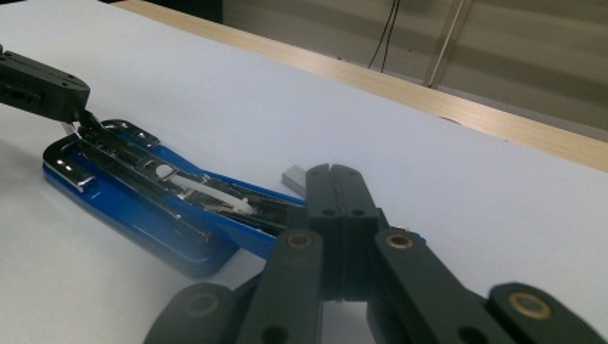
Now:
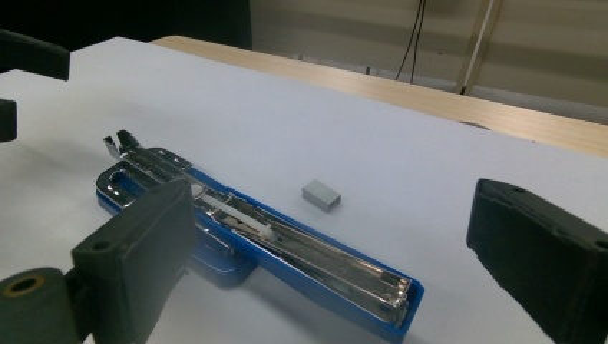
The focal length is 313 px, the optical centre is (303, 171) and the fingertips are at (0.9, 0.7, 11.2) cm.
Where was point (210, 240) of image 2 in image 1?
[182, 227]
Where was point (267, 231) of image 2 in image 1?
[243, 205]
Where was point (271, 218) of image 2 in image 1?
[250, 193]
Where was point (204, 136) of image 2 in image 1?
[173, 111]
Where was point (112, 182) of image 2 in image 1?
[63, 156]
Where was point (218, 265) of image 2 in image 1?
[191, 255]
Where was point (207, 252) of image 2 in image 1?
[176, 238]
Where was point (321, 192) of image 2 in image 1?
[301, 178]
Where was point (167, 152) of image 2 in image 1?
[130, 126]
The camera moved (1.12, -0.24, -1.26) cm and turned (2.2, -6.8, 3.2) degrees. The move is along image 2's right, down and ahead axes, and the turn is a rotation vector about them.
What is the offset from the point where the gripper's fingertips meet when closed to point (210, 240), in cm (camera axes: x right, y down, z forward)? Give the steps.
In image 1: (182, 227)
Lens distortion: small
With the camera's turn undone = (182, 227) rotated by (-2.2, 6.8, -3.2) degrees = (226, 243)
Disparity in x = 226 - 210 = 16 px
Pixels from centre = 226 - 303 = -77 px
Depth = (focal length × move right - pixels from centre × move ahead) / disparity = (313 × 1.12 - (-77) × (-1.26)) / 16 = (350.56 - 97.02) / 16 = 253.54 / 16 = 15.8 cm
Right of the camera = (x - centre x) × depth / focal length = (210 - 303) × 15.8 / 313 = -4.7 cm
Down from the camera = (y - centre y) × depth / focal length = (240 - 171) × 15.8 / 313 = 3.5 cm
From the fingertips = (right, down, depth) - fingertips = (-4.7, 3.5, 15.8) - (0.9, 0.7, 11.2) = (-5.6, 2.8, 4.6) cm
Would the fingertips close on that exact spot? no
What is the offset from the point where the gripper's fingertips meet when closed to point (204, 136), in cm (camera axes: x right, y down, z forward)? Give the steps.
In image 1: (173, 111)
Lens distortion: small
With the camera's turn undone = (173, 111) rotated by (-2.2, 6.8, -3.2) degrees = (213, 132)
Disparity in x = 213 - 204 = 9 px, too small to triangulate
Depth ≈ 27.5 cm
Right of the camera = (x - centre x) × depth / focal length = (204 - 303) × 27.5 / 313 = -8.7 cm
Down from the camera = (y - centre y) × depth / focal length = (136 - 171) × 27.5 / 313 = -3.1 cm
From the fingertips = (right, down, depth) - fingertips = (-8.7, -3.1, 27.5) - (0.9, 0.7, 11.2) = (-9.6, -3.8, 16.3) cm
Would the fingertips close on that exact spot? no
